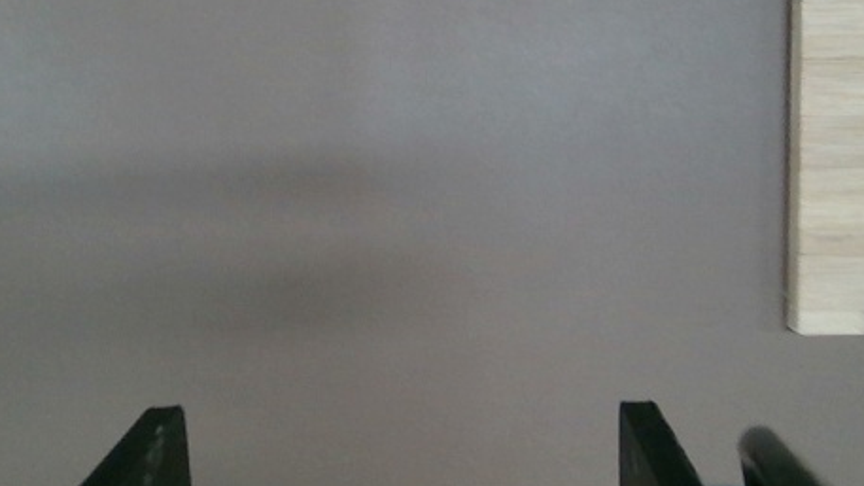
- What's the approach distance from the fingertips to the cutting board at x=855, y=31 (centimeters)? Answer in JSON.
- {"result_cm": 32.6}
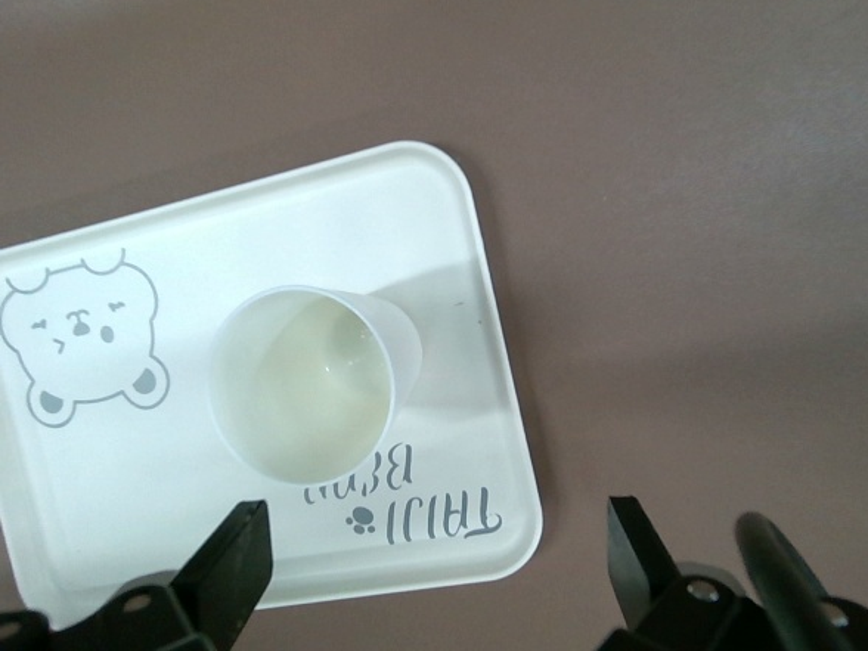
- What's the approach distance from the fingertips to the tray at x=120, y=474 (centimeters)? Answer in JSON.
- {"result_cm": 15.8}
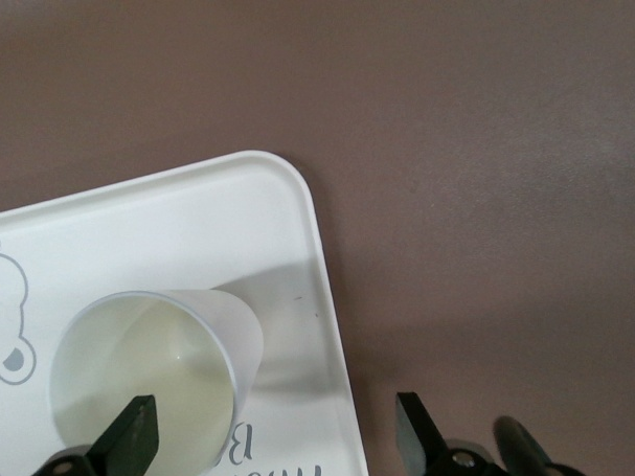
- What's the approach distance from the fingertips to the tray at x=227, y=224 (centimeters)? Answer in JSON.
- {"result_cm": 7.2}
